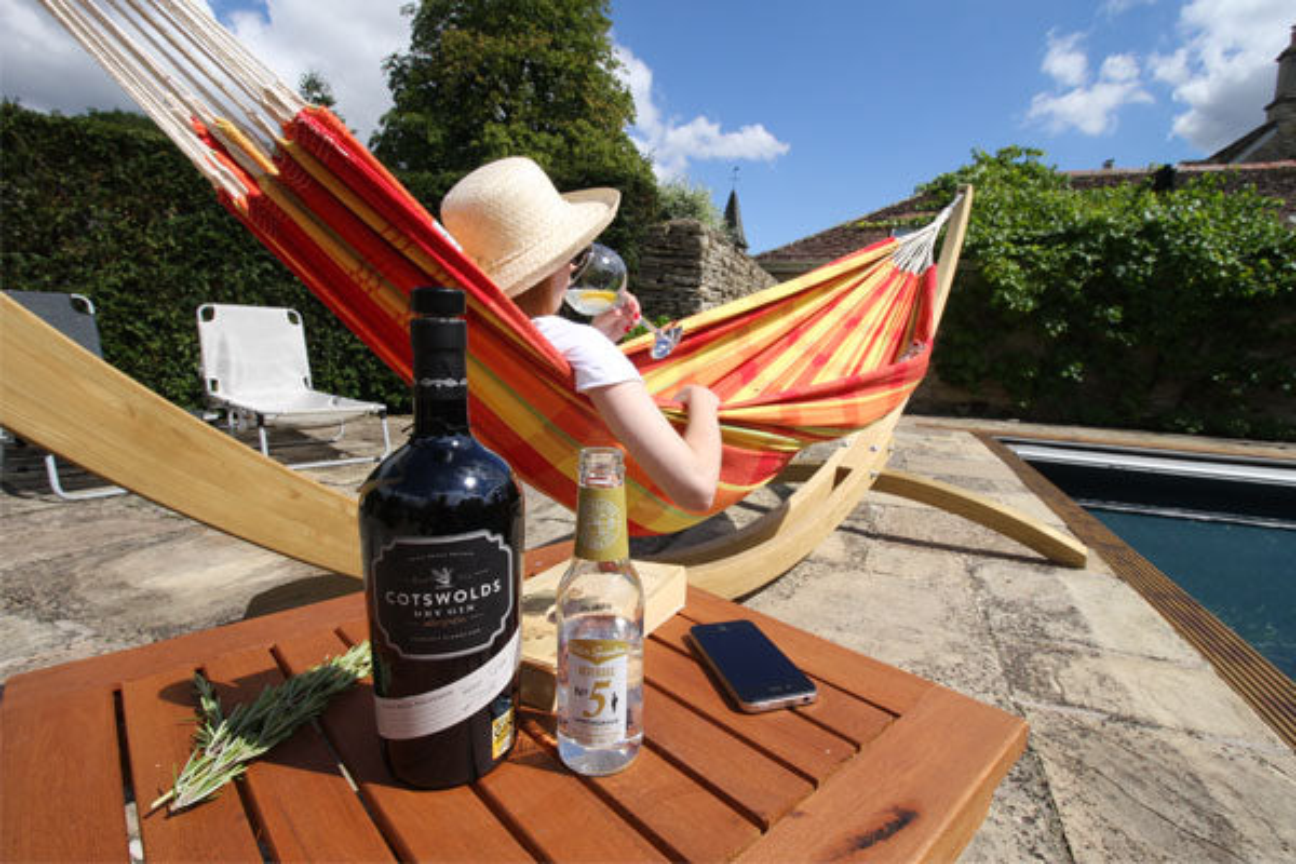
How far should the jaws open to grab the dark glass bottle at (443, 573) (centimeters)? Looks like 8.1 cm.
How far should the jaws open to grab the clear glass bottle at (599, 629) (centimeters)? Looks like 4.6 cm.
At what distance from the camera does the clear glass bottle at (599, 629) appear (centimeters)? It's about 41.5 cm away.
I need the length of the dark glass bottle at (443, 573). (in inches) Somewhere around 10.2 in.
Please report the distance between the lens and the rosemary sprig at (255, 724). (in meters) Somewhere near 0.424 m.
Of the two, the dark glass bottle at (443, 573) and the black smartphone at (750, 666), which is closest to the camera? The dark glass bottle sits closer.
